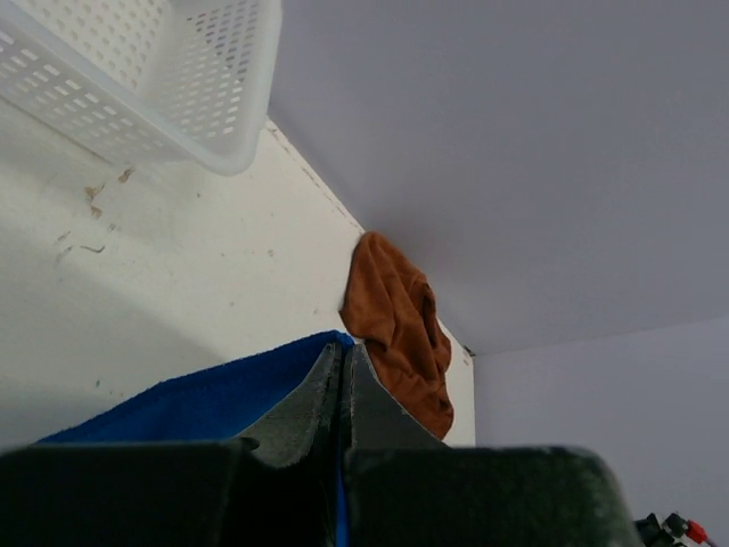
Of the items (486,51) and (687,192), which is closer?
(486,51)

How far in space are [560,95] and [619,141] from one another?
0.339ft

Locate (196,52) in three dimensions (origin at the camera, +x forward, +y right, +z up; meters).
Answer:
(0.372, -0.148, 0.189)

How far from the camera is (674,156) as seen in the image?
529 mm

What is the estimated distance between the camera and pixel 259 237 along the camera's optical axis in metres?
0.455

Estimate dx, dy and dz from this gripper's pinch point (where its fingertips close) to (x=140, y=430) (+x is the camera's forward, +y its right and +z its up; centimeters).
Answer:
(5.4, -9.8, -4.6)

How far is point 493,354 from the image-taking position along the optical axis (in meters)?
1.012

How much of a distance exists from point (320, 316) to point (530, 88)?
1.119ft

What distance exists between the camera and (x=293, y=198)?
1.711 ft

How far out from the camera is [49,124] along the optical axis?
11.26 inches

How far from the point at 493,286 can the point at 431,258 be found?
13.8 cm

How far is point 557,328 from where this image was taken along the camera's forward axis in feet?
2.932

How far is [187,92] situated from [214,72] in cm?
2.7

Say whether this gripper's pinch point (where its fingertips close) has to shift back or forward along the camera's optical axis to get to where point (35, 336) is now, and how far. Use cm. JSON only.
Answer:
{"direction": "forward", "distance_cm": 11.1}

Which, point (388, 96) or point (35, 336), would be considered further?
point (388, 96)

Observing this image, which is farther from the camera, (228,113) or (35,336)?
(228,113)

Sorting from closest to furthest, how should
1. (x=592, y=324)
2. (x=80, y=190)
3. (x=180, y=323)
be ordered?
(x=80, y=190) → (x=180, y=323) → (x=592, y=324)

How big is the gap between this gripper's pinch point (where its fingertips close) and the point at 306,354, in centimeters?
2.3

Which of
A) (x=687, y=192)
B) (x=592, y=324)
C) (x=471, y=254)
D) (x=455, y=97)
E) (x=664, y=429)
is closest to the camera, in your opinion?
(x=455, y=97)

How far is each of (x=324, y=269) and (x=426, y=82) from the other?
24.3 centimetres

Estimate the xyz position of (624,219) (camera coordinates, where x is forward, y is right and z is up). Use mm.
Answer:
(623, 358, 82)

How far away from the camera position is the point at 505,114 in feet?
1.652

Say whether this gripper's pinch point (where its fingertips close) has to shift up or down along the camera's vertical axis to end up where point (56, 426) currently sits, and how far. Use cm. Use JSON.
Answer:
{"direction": "down", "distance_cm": 6.4}

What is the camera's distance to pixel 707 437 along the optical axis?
741 mm

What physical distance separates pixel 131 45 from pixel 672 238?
716 mm

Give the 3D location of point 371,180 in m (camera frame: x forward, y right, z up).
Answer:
(0.605, 0.000, 0.131)

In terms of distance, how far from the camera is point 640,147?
522mm
